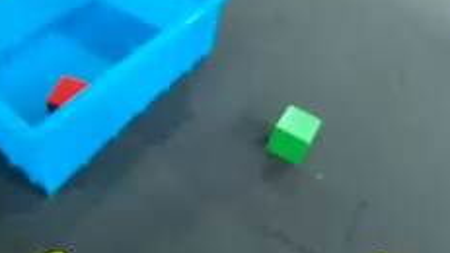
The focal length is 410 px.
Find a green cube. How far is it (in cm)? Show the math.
Pixel: (293, 135)
Edge pixels: (282, 156), (304, 112)
Span in pixels = sqrt((304 - 282)**2 + (156 - 112)**2) = 49 px
True span ~ 3.9 cm
Distance = focal length * true span / span in pixels = 410 * 3.9 / 49 = 32.6 cm
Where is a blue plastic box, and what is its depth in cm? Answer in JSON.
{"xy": [108, 14], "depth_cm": 42.3}
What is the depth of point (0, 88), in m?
0.32
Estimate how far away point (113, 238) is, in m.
0.26
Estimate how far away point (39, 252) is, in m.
0.24
